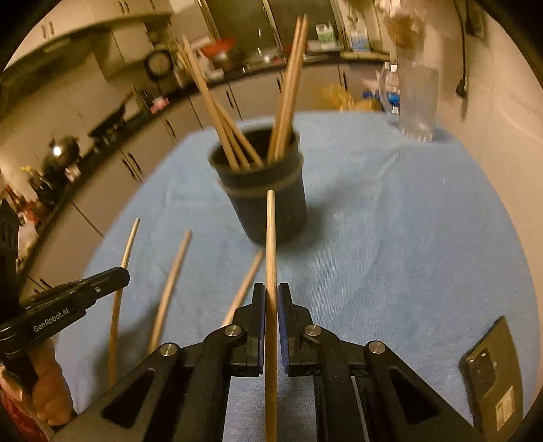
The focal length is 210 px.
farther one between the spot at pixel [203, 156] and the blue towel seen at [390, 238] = The spot at pixel [203, 156].
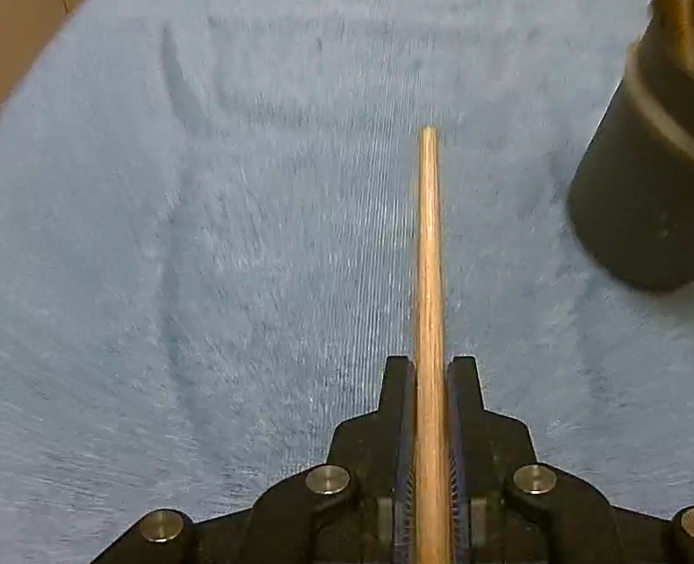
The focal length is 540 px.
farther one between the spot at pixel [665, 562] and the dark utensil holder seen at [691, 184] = The dark utensil holder seen at [691, 184].
